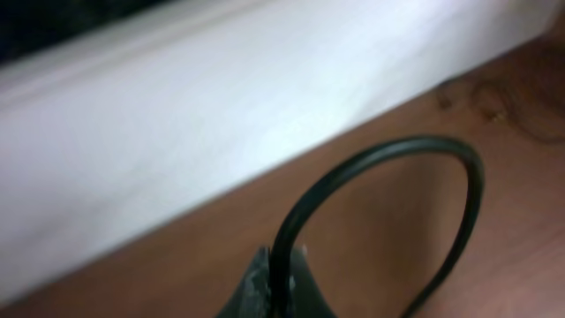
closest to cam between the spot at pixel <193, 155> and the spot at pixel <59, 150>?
The spot at pixel <59, 150>
